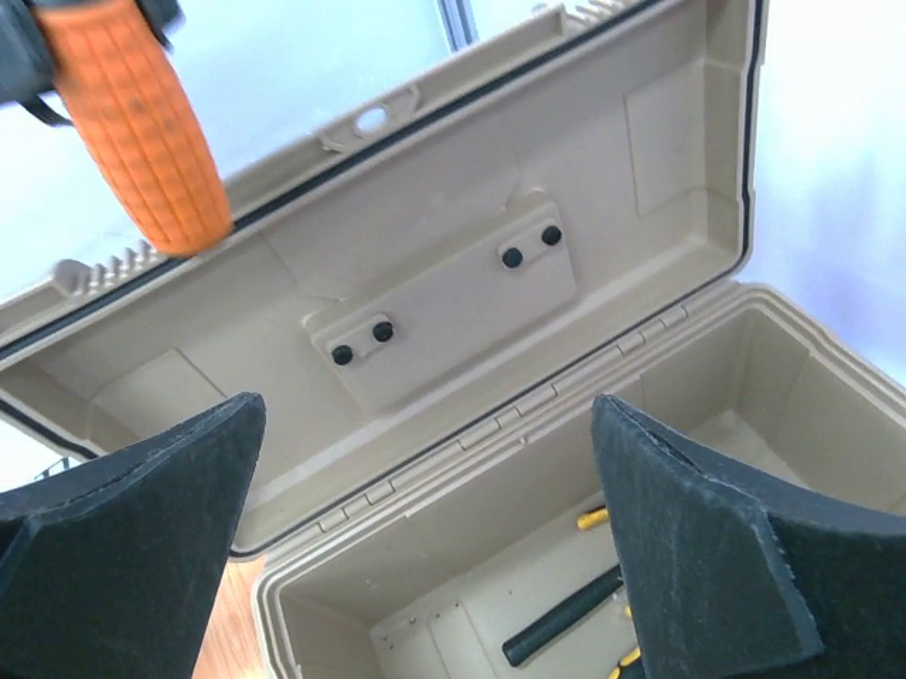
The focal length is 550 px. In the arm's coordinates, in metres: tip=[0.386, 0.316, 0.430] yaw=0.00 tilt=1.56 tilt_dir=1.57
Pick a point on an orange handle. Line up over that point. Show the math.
Orange handle: at (118, 84)
Where the gripper would land: (562, 661)
Error right in the picture ≈ -0.050 m
Error up in the picture ≈ 0.044 m
Picture right, in the arm's axes = (cos(yaw), sin(yaw)) = (cos(0.00), sin(0.00)) = (1.000, 0.000)
Picture up, in the arm's axes = (-sin(yaw), cos(yaw)) = (0.000, 1.000)
Move = error right × picture right + error up × picture up = -0.050 × (1.000, 0.000) + 0.044 × (0.000, 1.000) = (-0.050, 0.044) m
Goal = tip + move = (0.386, 0.316) + (-0.050, 0.044) = (0.336, 0.360) m
Distance to move = √((-0.050)² + 0.044²) = 0.067 m
Already lined up (within 0.02 m)? 0.067 ≥ 0.02, so no
